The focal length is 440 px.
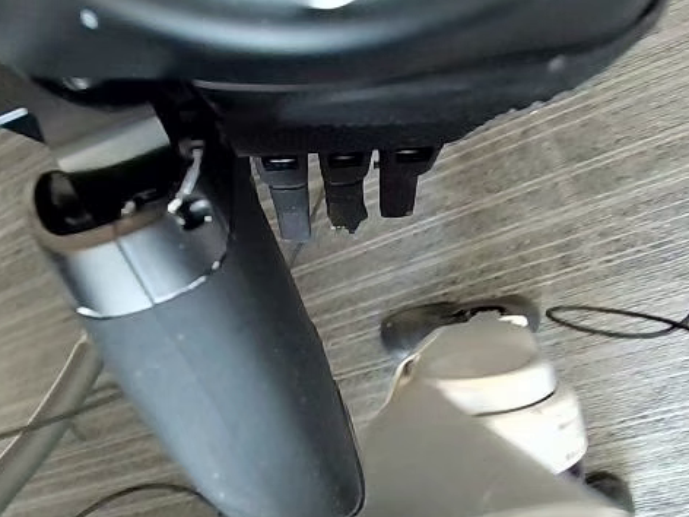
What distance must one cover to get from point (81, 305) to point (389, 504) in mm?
178

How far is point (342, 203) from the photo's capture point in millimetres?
152

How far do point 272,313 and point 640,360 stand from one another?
61.3 centimetres

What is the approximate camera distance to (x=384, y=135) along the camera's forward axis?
0.076 metres

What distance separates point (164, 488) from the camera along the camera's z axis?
0.677 meters

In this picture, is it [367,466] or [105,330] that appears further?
[367,466]

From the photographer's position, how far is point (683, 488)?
55.7 cm

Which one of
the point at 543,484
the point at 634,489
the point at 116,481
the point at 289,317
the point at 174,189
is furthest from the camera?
the point at 116,481

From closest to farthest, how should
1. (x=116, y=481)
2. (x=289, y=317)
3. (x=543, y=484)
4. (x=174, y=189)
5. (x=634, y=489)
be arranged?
(x=174, y=189)
(x=289, y=317)
(x=543, y=484)
(x=634, y=489)
(x=116, y=481)

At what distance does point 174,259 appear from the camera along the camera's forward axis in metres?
0.062

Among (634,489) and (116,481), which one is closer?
(634,489)

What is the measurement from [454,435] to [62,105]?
0.807 ft

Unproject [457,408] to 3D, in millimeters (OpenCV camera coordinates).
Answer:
(71, 95, 286)

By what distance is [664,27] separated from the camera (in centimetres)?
55.0

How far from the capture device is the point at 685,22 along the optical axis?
0.546 meters

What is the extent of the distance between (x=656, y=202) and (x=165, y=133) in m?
0.625

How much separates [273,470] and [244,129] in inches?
2.59

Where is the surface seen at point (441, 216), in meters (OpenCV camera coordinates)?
(0.125, -0.054, 0.594)

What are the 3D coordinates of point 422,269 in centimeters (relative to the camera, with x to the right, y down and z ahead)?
(10.2, 1.5, 59.7)

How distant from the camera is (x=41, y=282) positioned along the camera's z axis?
72.9cm

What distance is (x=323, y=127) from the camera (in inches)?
2.74

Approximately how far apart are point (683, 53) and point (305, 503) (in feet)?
2.174
